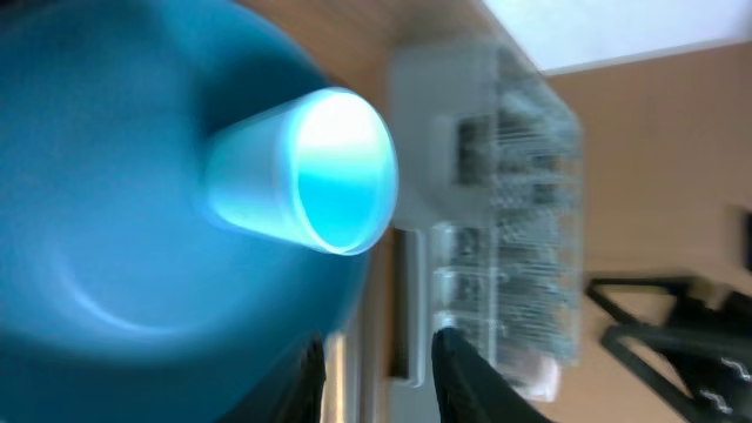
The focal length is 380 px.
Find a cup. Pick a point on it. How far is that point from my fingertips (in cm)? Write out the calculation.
Where the fingertips would meet: at (374, 347), depth ≈ 9.5 cm
Cup: at (333, 182), depth ≈ 21.6 cm
Forward = object depth − fingertip depth = 21.6 − 9.5 = 12.1 cm
Right of the fingertips ≈ -2.5 cm
Down from the fingertips ≈ -5.0 cm
Total distance = √(forward² + right² + down²) = √(12.1² + (-2.5)² + (-5.0)²) = 13.3 cm
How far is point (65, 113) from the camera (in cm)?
15.6
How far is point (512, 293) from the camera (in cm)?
56.2
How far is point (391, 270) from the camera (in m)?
0.37
